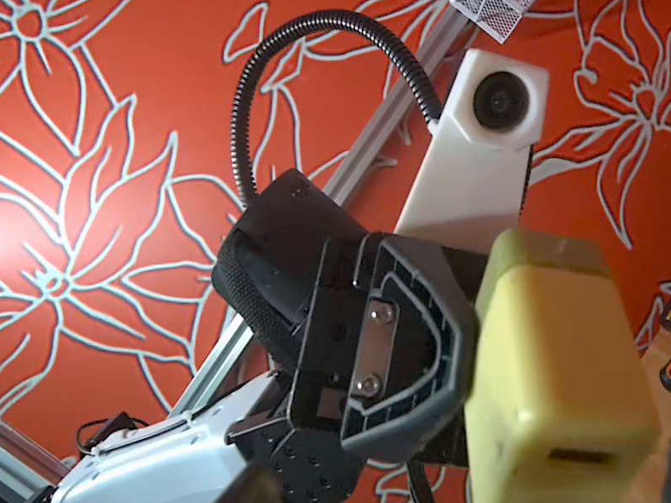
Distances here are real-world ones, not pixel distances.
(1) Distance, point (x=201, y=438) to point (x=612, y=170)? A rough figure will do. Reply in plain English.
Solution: roughly 56 centimetres
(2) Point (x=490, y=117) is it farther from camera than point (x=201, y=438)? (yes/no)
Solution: No
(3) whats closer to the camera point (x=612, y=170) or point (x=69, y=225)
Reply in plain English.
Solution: Point (x=612, y=170), by the look of it.
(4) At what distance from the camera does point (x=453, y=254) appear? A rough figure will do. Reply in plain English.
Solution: I'd estimate 20 centimetres.
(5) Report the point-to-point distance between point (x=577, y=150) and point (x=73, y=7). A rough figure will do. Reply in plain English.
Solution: It comes to 65 centimetres.
